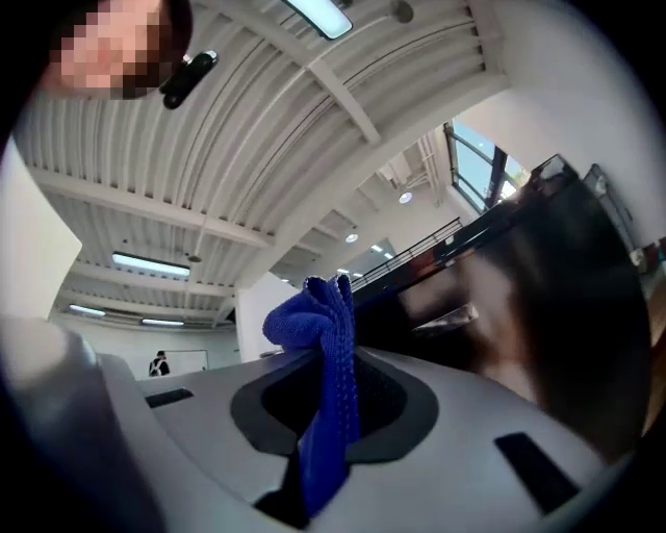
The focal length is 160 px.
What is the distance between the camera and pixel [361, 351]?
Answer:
0.09 meters
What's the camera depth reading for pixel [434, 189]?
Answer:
4.80 meters
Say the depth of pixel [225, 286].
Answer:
2.85 meters
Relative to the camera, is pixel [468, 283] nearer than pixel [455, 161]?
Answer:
yes
